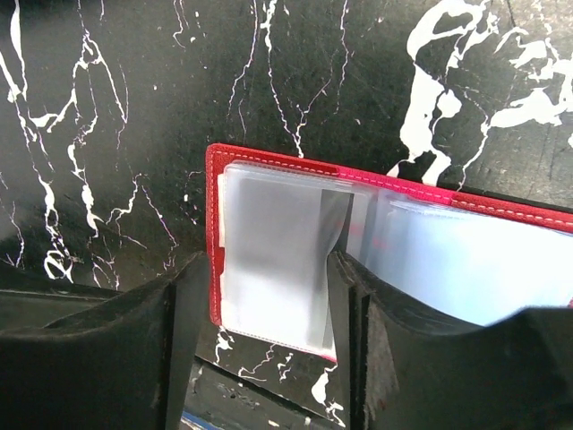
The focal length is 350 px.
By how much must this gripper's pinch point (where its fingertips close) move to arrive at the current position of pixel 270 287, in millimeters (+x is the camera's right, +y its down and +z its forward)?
(0, 16, 21)

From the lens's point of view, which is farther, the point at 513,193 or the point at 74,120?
the point at 74,120

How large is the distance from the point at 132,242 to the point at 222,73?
116mm

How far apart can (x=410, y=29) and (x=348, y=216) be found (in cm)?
6.9

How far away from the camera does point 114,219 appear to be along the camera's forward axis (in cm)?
20.3

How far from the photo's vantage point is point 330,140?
0.451 feet

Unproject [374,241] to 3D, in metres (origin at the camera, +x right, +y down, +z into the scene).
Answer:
(0.036, 0.009, 0.144)

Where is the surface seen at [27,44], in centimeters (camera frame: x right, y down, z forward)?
(-12.8, -8.6, 17.2)

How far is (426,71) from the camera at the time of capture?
0.380ft

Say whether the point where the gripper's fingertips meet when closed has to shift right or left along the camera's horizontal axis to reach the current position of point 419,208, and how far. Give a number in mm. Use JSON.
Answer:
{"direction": "right", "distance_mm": 58}

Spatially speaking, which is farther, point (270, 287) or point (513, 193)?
point (270, 287)

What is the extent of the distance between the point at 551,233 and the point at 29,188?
27.3 centimetres

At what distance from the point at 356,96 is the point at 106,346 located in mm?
110

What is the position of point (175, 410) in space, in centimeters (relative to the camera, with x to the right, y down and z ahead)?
(-3.2, 5.5, 10.0)

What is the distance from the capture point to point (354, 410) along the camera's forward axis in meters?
0.102

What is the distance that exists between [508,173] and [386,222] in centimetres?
4.5

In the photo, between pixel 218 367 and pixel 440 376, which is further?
pixel 218 367

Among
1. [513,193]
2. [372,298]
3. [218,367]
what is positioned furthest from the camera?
[218,367]

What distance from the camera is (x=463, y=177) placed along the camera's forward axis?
0.126m

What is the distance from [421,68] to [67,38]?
0.516 feet

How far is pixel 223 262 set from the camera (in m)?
0.176

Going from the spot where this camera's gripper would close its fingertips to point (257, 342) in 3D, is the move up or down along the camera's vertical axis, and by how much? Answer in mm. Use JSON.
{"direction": "down", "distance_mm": 55}

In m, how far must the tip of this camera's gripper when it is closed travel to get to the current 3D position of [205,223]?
0.046

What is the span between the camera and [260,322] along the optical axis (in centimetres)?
18.3

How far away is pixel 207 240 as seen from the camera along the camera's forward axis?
7.08 inches

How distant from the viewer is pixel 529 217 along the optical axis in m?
0.122

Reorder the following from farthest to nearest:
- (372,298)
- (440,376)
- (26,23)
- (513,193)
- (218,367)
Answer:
(218,367)
(26,23)
(513,193)
(372,298)
(440,376)
